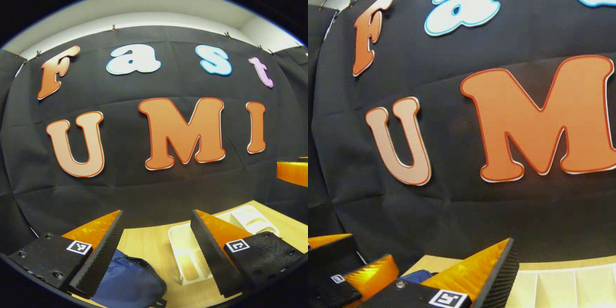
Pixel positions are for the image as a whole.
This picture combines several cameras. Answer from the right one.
**Question:** Based on this photo, what's the distance between the spot at [550, 18] and the spot at [429, 211], in centimetres?
**Answer:** 70.1 cm

**Question:** Say the depth of the spot at [388, 125]. In centimetres, please.
**Answer:** 68.7 cm

**Question:** Please report the distance between the lens and the spot at [429, 211]. In centimetres, please.
**Answer:** 72.0 cm

